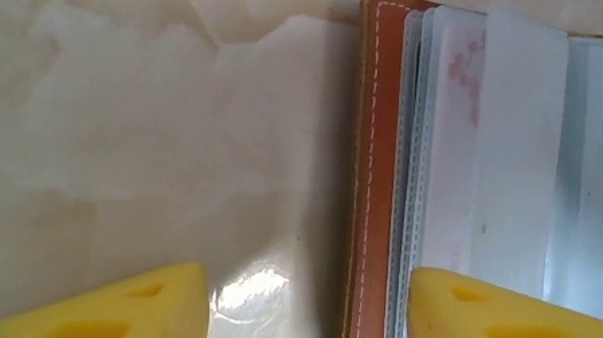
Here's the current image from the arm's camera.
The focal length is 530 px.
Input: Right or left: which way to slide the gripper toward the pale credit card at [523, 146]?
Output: right
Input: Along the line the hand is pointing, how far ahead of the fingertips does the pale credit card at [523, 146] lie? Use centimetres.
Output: 4.2 centimetres
